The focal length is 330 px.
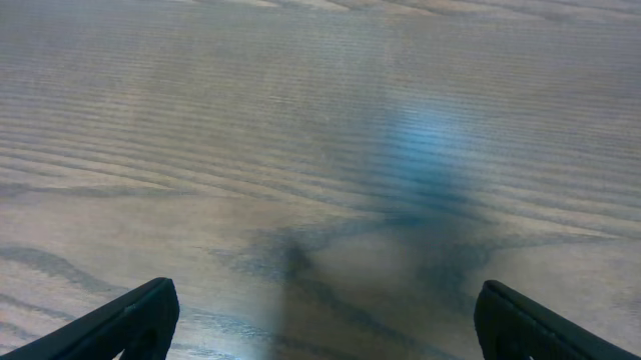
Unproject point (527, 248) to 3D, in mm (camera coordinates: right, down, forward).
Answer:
(116, 38, 183)

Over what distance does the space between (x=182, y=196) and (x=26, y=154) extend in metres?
0.130

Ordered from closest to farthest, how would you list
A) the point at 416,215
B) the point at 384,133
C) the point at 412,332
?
the point at 412,332, the point at 416,215, the point at 384,133

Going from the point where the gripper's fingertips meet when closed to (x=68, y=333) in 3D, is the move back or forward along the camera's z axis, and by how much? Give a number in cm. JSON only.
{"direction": "back", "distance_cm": 3.3}

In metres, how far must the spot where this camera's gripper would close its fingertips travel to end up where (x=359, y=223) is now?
0.104

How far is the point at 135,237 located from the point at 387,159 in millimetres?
167

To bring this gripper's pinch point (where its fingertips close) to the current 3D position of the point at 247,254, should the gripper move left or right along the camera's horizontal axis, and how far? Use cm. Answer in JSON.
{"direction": "left", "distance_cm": 4.4}

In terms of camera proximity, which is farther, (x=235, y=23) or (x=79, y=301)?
(x=235, y=23)

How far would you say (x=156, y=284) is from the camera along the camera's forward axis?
89mm

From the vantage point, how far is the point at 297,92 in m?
0.242

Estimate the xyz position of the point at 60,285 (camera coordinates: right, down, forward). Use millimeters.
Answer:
(-157, 62, 192)

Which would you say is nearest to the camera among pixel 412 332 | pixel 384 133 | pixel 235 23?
pixel 412 332

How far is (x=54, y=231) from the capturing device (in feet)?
0.679

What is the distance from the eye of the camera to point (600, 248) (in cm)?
18.1

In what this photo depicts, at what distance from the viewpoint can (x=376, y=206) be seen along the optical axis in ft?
0.657

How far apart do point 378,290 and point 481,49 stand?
200 mm

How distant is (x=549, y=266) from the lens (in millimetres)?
178

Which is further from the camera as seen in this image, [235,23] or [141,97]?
[235,23]

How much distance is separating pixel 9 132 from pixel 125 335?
10.47 inches

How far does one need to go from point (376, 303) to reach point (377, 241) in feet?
0.113

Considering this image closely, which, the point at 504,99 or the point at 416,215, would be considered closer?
the point at 416,215

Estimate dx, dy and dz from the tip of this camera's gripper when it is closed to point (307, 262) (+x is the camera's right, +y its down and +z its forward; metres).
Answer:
(-0.008, 0.013, 0.093)

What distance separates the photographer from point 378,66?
24.8cm

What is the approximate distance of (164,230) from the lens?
20.3 cm

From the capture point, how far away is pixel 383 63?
250mm

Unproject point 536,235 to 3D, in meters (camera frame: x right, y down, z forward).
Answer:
(0.123, 0.031, 0.186)

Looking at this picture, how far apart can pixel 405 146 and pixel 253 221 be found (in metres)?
0.110
